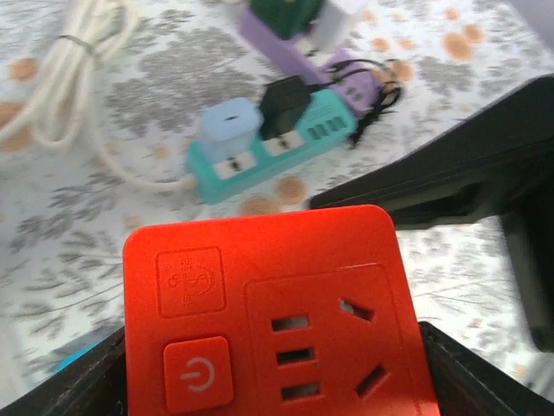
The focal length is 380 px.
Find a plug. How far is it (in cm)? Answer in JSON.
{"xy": [272, 327], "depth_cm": 7.4}
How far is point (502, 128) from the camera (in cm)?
10.2
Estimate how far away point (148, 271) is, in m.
0.074
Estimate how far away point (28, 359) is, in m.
0.257
